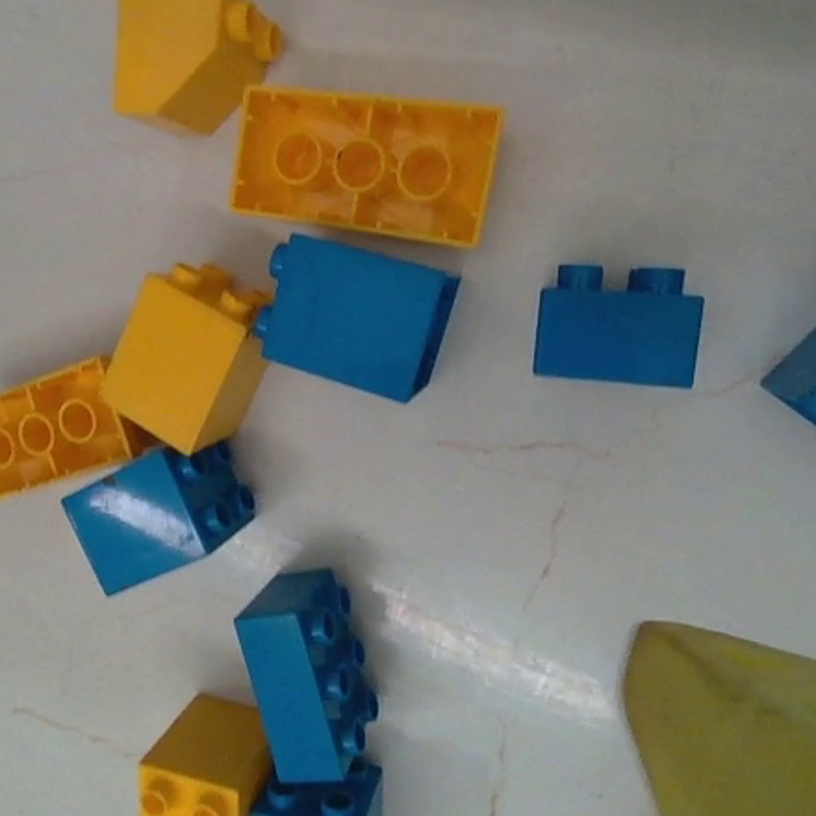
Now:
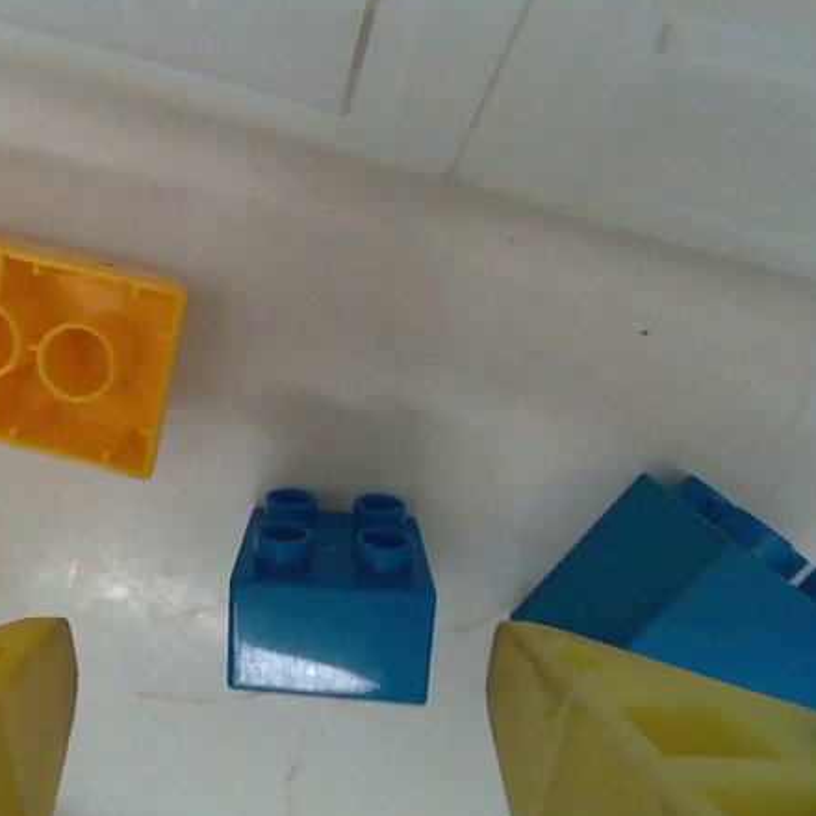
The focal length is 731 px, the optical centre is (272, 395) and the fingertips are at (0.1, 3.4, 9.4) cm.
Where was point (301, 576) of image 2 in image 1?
[594, 288]
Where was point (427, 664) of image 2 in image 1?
[694, 356]
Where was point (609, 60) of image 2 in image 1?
out of view
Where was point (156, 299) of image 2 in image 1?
[484, 117]
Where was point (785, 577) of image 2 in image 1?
out of view
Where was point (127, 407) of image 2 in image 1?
[461, 199]
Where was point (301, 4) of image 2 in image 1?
out of view
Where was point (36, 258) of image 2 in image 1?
[399, 99]
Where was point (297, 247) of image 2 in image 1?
[591, 86]
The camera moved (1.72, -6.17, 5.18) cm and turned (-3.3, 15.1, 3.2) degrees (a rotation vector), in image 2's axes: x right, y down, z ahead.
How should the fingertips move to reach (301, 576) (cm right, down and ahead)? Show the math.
Match in image 1: (594, 288)
Lens distortion: small
With the camera's turn undone = (594, 288) rotated by (3.3, -15.1, -3.2) degrees = (379, 242)
Shift in y = 242 - 576 = -334 px
Pixels from centre = 242 - 395 = -153 px
Depth = (focal length × move down - pixels from centre × move ahead) / shift = (731 × (-6.17) - (-153) × 5.18) / (-334) = (-4510.27 - (-792.54)) / (-334) = -3717.73 / (-334) = 11.1 cm
Right of the camera = (x - centre x) × depth / focal length = (301 - 272) × 11.1 / 731 = 0.4 cm
Down from the camera = (y - centre y) × depth / focal length = (576 - 395) × 11.1 / 731 = 2.7 cm
From the fingertips = (right, down, depth) - fingertips = (0.4, 2.7, 11.1) - (0.1, 3.4, 9.4) = (0.3, -0.7, 1.7) cm
Is that point where the fingertips would close? no
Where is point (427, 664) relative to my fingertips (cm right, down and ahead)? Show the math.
Match in image 1: (694, 356)
Lens distortion: small
With the camera's turn undone = (694, 356) rotated by (3.3, -15.1, -3.2) degrees = (464, 303)
Shift in y = 303 - 664 = -361 px
Pixels from centre = 303 - 395 = -92 px
Depth = (focal length × move down - pixels from centre × move ahead) / shift = (731 × (-6.17) - (-92) × 5.18) / (-361) = (-4510.27 - (-476.56)) / (-361) = -4033.71 / (-361) = 11.2 cm
Right of the camera = (x - centre x) × depth / focal length = (427 - 272) × 11.2 / 731 = 2.4 cm
Down from the camera = (y - centre y) × depth / focal length = (664 - 395) × 11.2 / 731 = 4.1 cm
From the fingertips = (right, down, depth) - fingertips = (2.4, 4.1, 11.2) - (0.1, 3.4, 9.4) = (2.3, 0.7, 1.8) cm
Is that point where the fingertips would close? maybe
